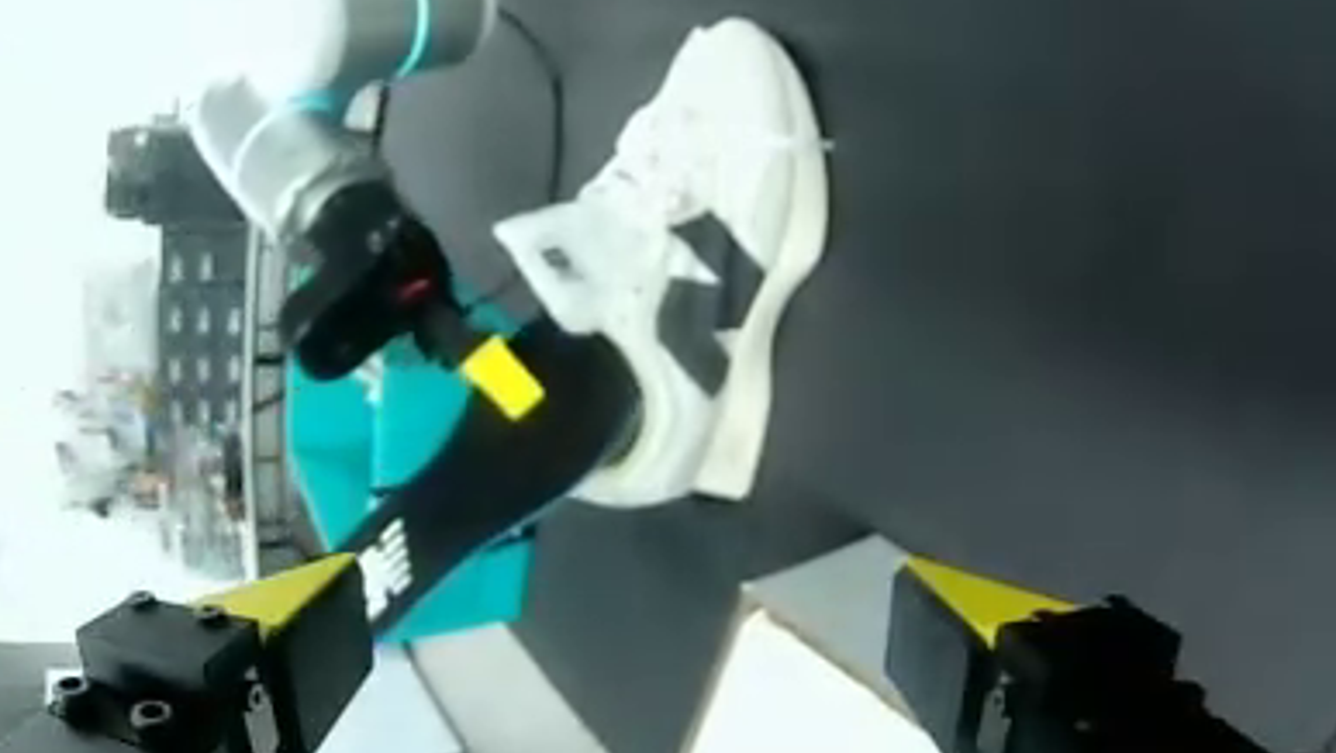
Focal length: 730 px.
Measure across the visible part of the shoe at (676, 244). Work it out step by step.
Actual span ≈ 23.2 cm
Edge pixels: (636, 113), (752, 489)
Span in the image = √((752 - 636)² + (489 - 113)²) = 393 px
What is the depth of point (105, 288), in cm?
248.3
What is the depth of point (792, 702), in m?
0.275
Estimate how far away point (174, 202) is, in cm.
234.8
